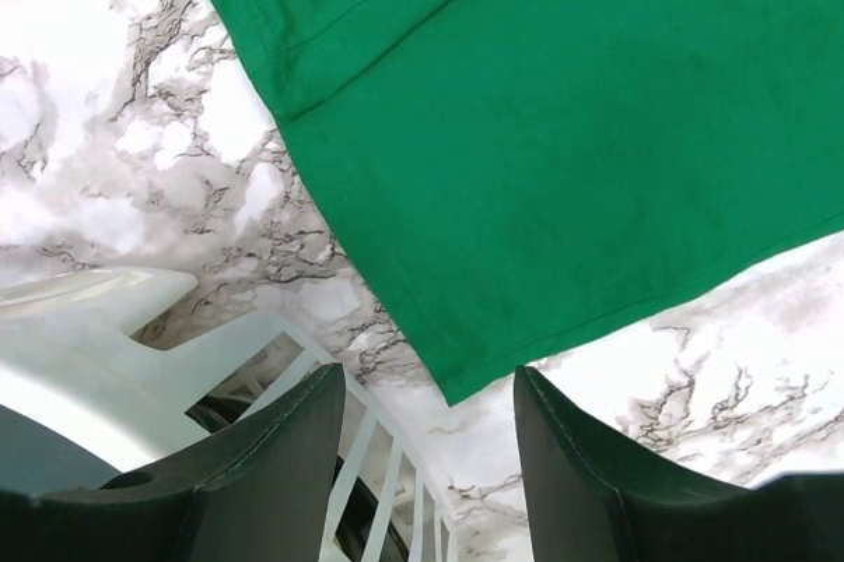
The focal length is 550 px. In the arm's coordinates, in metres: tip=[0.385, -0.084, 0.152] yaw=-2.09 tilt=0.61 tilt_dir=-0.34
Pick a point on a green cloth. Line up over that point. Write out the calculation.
Green cloth: at (542, 154)
Spot straight below the gripper: (471, 275)
Error right in the image ≈ 0.033 m
Error up in the image ≈ 0.058 m
Image right, in the arm's axes = (cos(yaw), sin(yaw)) = (cos(-2.09), sin(-2.09)) = (-0.496, -0.868)
Image up, in the arm's axes = (-sin(yaw), cos(yaw)) = (0.868, -0.496)
Move = error right × image right + error up × image up = 0.033 × (-0.496, -0.868) + 0.058 × (0.868, -0.496) = (0.034, -0.057) m
New position = tip + move = (0.385, -0.084) + (0.034, -0.057) = (0.419, -0.141) m
Distance to move = √(0.034² + (-0.057)²) = 0.066 m
Lined up before moving (within 0.02 m)? 0.066 ≥ 0.02, so no
